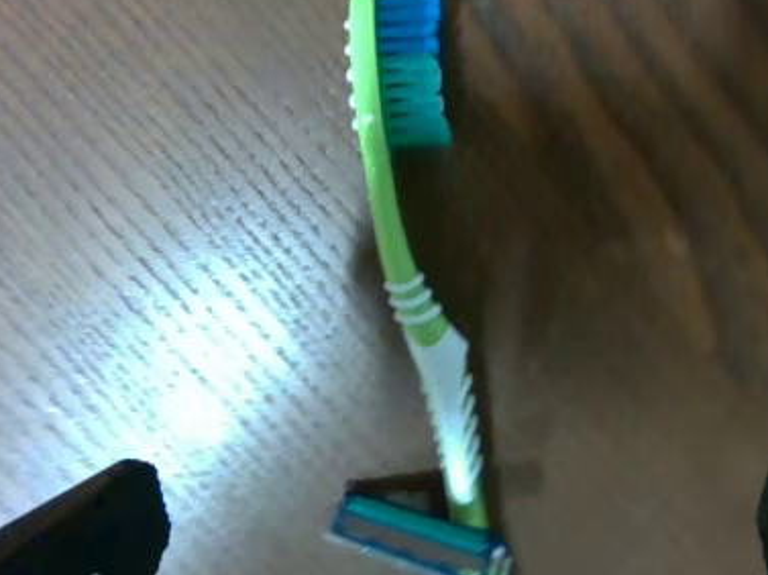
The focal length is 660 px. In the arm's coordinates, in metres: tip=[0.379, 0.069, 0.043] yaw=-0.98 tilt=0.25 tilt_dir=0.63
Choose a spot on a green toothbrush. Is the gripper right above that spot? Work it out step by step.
Green toothbrush: at (392, 25)
Going straight down, the gripper lands at: (443, 372)
Error right in the picture ≈ -0.011 m
Error up in the picture ≈ 0.070 m
Picture right, in the arm's axes = (cos(yaw), sin(yaw)) = (cos(-0.98), sin(-0.98)) = (0.557, -0.830)
Picture up, in the arm's axes = (-sin(yaw), cos(yaw)) = (0.830, 0.557)
Move = error right × picture right + error up × picture up = -0.011 × (0.557, -0.830) + 0.070 × (0.830, 0.557) = (0.052, 0.048) m
Target = tip + move = (0.379, 0.069) + (0.052, 0.048) = (0.431, 0.117) m
Distance to move = √(0.052² + 0.048²) = 0.071 m
Lined up (within 0.02 m)? 0.071 ≥ 0.02, so no
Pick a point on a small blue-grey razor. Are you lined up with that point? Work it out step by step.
Small blue-grey razor: at (443, 549)
Going straight down, the gripper lands at: (443, 372)
Error right in the picture ≈ 0.001 m
Error up in the picture ≈ -0.037 m
Picture right, in the arm's axes = (cos(yaw), sin(yaw)) = (cos(-0.98), sin(-0.98)) = (0.557, -0.830)
Picture up, in the arm's axes = (-sin(yaw), cos(yaw)) = (0.830, 0.557)
Move = error right × picture right + error up × picture up = 0.001 × (0.557, -0.830) + (-0.037) × (0.830, 0.557) = (-0.030, -0.021) m
Target = tip + move = (0.379, 0.069) + (-0.030, -0.021) = (0.349, 0.048) m
Distance to move = √((-0.030)² + (-0.021)²) = 0.037 m
Lined up (within 0.02 m)? 0.037 ≥ 0.02, so no
